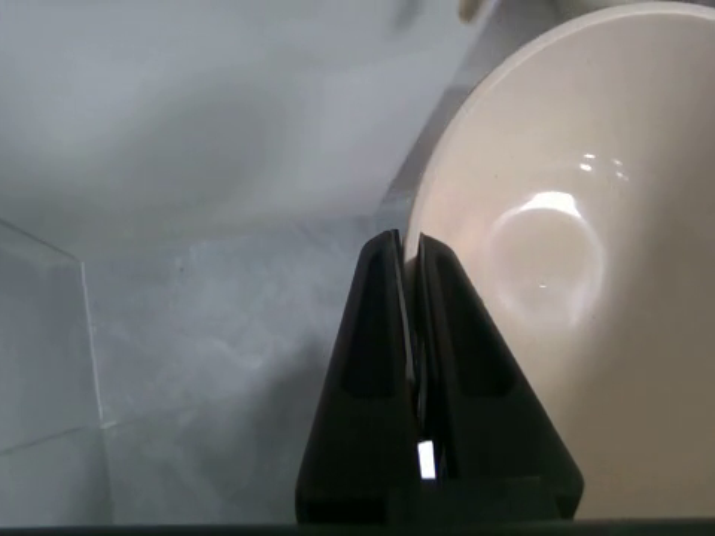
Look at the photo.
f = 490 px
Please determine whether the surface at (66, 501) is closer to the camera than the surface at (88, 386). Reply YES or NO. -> YES
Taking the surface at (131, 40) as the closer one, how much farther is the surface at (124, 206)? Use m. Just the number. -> 0.222
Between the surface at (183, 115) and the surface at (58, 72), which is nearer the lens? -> surface at (58, 72)
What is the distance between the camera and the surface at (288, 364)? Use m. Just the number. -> 0.762
